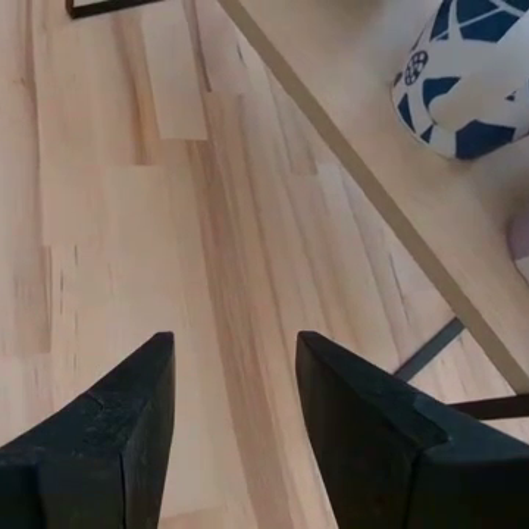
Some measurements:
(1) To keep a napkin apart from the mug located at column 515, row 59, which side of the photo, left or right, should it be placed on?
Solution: left
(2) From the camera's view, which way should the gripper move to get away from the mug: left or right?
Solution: left
